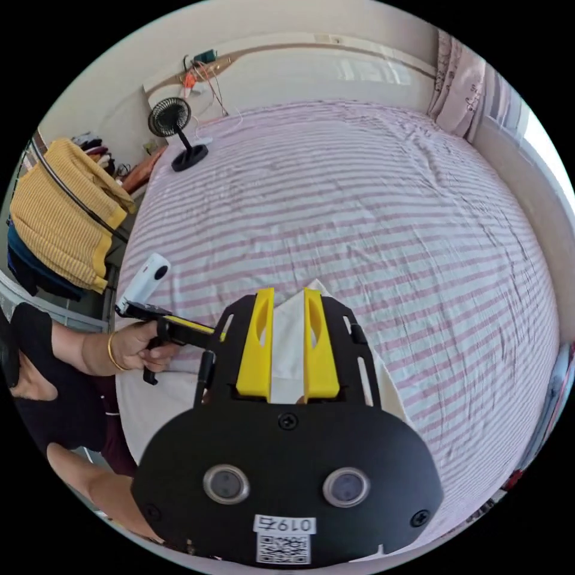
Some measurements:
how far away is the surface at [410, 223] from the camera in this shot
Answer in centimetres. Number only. 36.4
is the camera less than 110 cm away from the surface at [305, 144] yep
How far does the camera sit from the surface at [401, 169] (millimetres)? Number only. 439
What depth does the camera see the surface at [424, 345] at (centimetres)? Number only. 27.5
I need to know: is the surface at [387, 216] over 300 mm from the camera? yep
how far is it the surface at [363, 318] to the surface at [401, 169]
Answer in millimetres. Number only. 581
